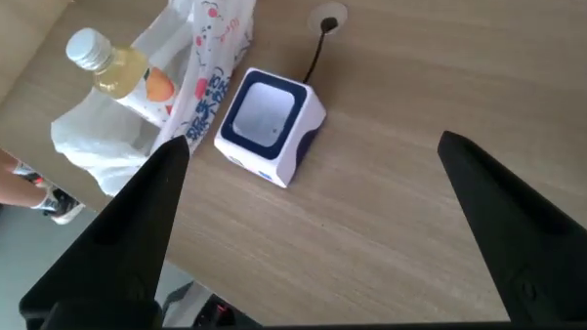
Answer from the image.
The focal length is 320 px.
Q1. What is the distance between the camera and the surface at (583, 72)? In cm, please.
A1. Somewhere near 36.5 centimeters.

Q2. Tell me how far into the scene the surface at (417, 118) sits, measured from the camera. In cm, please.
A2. Roughly 41.0 centimeters.

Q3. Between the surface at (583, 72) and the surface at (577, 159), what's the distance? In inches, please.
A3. Around 4.3 inches.

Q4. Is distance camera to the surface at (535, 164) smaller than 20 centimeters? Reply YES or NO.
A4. NO.

